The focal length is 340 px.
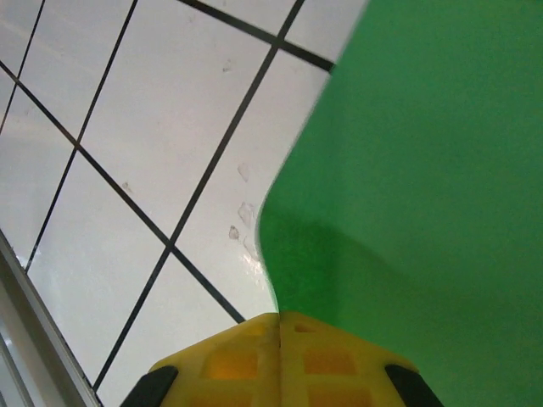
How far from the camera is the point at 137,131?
17.3cm

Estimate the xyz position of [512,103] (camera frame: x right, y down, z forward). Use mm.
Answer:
(63, -27, 86)

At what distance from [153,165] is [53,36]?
140mm

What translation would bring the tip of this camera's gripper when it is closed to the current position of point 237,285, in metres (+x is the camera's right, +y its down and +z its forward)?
(-0.016, -0.003, 0.044)

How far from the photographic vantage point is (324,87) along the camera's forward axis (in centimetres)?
12.0

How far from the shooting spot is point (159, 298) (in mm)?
159

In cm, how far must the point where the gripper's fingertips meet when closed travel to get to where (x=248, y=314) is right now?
4.3

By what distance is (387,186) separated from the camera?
10.3 cm

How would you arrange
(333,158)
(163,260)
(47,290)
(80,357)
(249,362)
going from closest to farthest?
(249,362), (333,158), (163,260), (80,357), (47,290)

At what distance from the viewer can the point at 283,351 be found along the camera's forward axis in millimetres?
68

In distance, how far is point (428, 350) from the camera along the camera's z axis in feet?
0.307

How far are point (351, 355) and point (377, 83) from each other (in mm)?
81

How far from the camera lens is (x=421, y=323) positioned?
9.5cm

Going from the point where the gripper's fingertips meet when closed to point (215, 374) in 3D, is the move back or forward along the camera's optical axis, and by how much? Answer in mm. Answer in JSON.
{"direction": "back", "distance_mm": 23}

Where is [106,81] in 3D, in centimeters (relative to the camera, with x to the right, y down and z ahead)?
(-9.4, -7.1, 18.9)

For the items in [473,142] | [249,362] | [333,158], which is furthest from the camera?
[333,158]

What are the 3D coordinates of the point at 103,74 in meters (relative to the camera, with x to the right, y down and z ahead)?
(-0.096, -0.077, 0.191)

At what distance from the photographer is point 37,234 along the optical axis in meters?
0.221

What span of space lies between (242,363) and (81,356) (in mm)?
165

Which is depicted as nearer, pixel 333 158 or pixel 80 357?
pixel 333 158

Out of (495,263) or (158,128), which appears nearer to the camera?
(495,263)

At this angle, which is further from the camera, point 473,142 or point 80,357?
point 80,357

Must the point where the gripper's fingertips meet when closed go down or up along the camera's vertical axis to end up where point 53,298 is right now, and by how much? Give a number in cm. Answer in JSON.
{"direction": "down", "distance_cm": 2.3}

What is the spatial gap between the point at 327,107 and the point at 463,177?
1.94 inches

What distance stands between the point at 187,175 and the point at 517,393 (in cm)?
13.7

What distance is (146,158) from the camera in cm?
16.9

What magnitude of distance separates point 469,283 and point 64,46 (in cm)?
25.8
